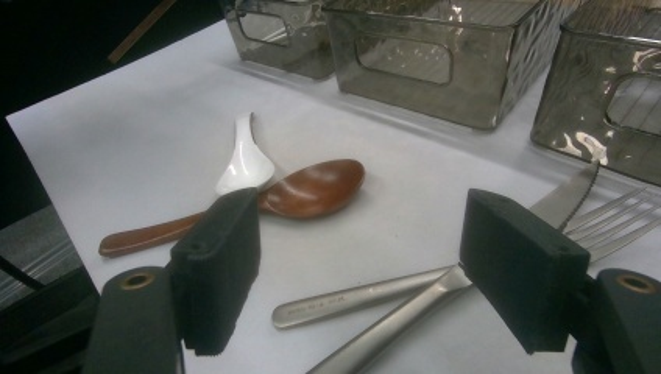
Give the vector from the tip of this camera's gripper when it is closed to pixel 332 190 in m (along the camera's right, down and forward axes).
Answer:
(-0.007, -0.004, 0.099)

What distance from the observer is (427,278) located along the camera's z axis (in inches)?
6.74

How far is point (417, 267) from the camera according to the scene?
0.598 ft

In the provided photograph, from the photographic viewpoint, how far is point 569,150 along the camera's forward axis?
211mm

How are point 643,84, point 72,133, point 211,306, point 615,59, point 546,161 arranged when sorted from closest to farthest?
point 211,306 < point 615,59 < point 546,161 < point 643,84 < point 72,133

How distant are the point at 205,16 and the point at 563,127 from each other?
107.1 centimetres

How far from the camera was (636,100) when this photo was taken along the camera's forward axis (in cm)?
23.8

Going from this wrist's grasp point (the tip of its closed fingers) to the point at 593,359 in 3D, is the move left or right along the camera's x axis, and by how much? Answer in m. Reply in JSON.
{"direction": "right", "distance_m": 0.038}

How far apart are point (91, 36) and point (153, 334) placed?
1203mm

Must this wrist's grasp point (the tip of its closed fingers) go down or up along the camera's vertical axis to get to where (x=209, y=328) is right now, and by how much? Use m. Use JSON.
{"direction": "down", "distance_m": 0.022}

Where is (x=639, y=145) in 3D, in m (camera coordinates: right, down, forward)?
(0.166, -0.022, 0.180)

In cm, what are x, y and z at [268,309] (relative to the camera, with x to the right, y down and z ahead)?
(-3.2, 6.5, 18.0)

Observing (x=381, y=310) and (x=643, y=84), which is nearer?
(x=381, y=310)

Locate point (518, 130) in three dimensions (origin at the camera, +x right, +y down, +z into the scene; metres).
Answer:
(0.136, -0.041, 0.244)

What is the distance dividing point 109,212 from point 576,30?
0.324m

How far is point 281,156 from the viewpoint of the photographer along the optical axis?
0.271 m

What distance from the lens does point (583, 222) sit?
0.180 meters

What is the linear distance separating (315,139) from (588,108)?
0.595 ft

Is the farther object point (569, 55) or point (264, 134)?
point (264, 134)

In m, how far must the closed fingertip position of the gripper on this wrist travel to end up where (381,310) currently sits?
0.080

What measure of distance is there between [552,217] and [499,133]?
0.087 m

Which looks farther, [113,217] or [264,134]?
[264,134]

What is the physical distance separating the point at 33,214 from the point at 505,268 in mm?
1625

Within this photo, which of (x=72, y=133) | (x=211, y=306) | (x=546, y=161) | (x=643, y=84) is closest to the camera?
(x=211, y=306)

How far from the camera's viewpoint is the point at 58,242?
3.677 ft

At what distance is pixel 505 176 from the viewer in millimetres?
215

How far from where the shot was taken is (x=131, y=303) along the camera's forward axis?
0.060m
